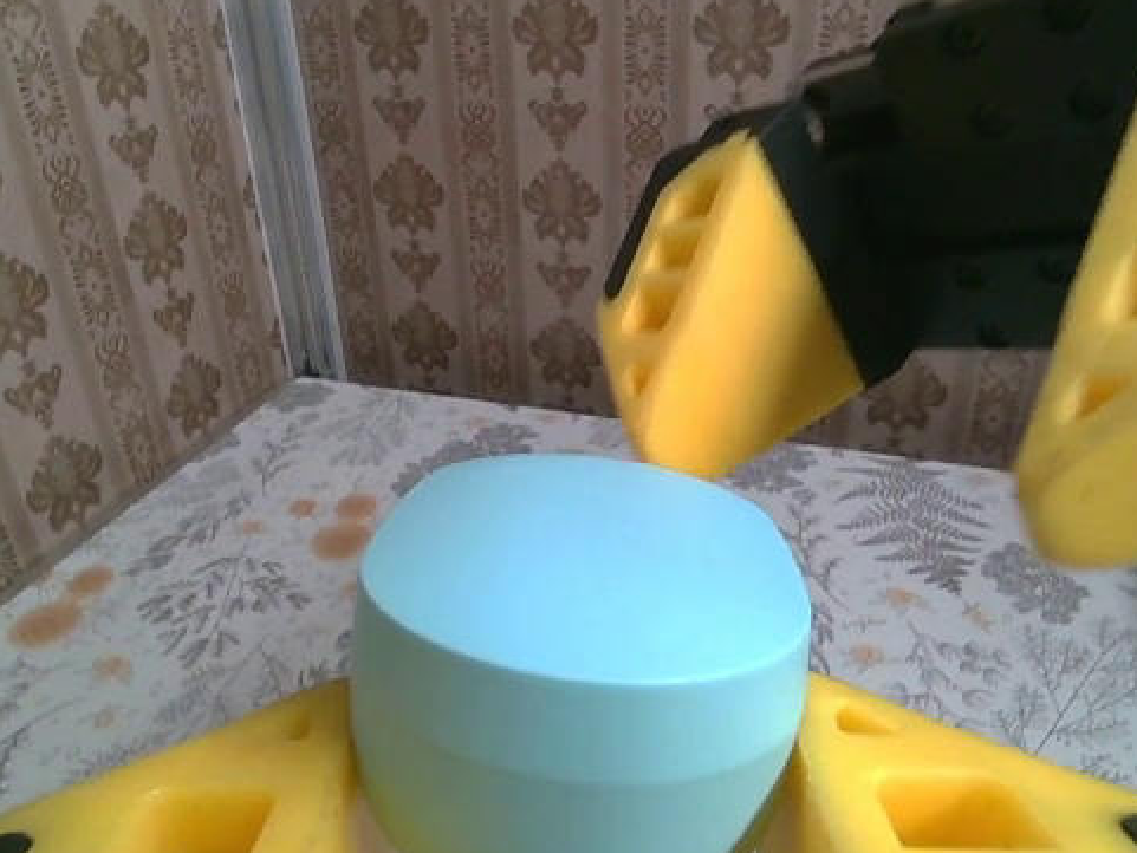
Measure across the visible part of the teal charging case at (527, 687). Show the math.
Actual span ~ 3.5 cm
Opposite edges: (352, 670), (799, 715)
Apparent span = sqrt((799 - 352)**2 + (715 - 670)**2) = 449 px
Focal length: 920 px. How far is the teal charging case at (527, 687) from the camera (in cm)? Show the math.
Distance = focal length * actual span / apparent span = 920 * 3.5 / 449 = 7.2 cm
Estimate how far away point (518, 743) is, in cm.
6.3
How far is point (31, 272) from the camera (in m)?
0.612
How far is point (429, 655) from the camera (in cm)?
6.5
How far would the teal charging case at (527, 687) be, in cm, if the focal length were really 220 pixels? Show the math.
Distance = focal length * actual span / apparent span = 220 * 3.5 / 449 = 1.7 cm
